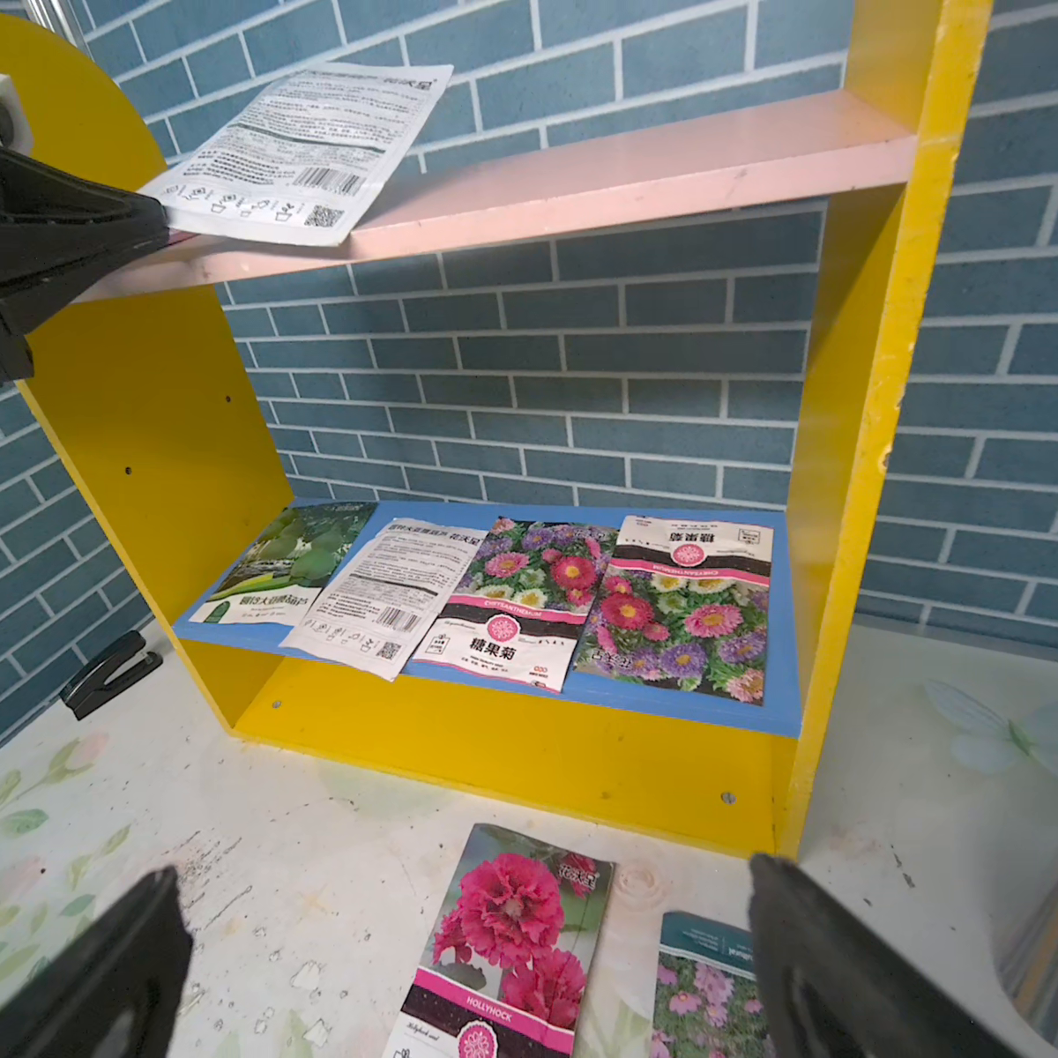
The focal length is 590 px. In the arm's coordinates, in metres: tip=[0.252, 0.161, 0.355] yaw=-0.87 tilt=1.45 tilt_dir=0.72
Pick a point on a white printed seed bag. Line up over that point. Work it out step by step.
White printed seed bag: at (302, 146)
Spot straight below the gripper: below the image
Offset right in the image ≈ -0.061 m
Offset up in the image ≈ 0.309 m
Image right, in the arm's axes = (cos(yaw), sin(yaw)) = (cos(-0.87), sin(-0.87)) = (0.645, -0.764)
Image up, in the arm's axes = (-sin(yaw), cos(yaw)) = (0.764, 0.645)
Move = offset right × image right + offset up × image up = -0.061 × (0.645, -0.764) + 0.309 × (0.764, 0.645) = (0.197, 0.246) m
Target = tip + move = (0.252, 0.161) + (0.197, 0.246) = (0.449, 0.407) m
Length of the move = √(0.197² + 0.246²) = 0.315 m
Already lined up (within 0.02 m)? 0.315 ≥ 0.02, so no
